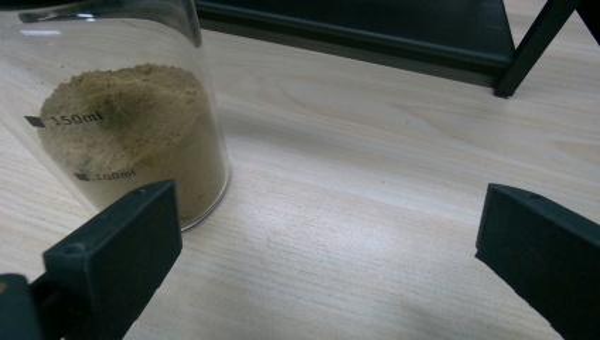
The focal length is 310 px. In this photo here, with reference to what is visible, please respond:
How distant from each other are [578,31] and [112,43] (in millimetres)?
370

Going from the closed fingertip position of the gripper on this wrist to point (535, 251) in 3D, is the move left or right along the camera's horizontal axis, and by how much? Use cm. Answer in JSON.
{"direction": "right", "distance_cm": 4.8}

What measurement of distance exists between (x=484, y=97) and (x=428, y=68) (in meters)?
0.044

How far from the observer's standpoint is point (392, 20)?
234mm

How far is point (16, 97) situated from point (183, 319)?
95 mm

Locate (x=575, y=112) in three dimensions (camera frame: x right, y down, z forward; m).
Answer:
(0.188, -0.039, 0.209)

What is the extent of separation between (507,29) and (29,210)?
0.327m

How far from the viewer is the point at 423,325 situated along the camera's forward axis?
0.125 meters

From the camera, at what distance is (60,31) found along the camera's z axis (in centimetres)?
7.3

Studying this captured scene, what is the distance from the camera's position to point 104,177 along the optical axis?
0.105 meters

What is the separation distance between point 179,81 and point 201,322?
93 millimetres

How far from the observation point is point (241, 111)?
0.204 m

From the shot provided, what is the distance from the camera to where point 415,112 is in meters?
0.207

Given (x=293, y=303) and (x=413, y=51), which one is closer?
(x=293, y=303)

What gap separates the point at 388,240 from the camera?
0.149m

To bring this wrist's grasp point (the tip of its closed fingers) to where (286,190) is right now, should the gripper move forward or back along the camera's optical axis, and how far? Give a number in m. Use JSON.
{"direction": "forward", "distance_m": 0.053}

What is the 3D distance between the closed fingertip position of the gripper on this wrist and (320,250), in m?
0.045

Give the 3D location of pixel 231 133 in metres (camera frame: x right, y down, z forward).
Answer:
(-0.042, -0.022, 0.191)

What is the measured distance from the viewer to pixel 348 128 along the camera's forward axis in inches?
7.72

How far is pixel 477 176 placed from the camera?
0.572ft

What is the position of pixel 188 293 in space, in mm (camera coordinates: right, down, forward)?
(-47, 53, 130)

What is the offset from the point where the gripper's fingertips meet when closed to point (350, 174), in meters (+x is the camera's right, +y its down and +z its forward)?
(0.020, -0.004, 0.061)

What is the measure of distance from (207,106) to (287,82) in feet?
0.371

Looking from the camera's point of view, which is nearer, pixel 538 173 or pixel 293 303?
pixel 293 303

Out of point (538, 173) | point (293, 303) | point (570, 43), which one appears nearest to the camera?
point (293, 303)

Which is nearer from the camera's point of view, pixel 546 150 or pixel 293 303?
pixel 293 303

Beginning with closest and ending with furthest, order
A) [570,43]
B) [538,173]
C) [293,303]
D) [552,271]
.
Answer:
1. [552,271]
2. [293,303]
3. [538,173]
4. [570,43]
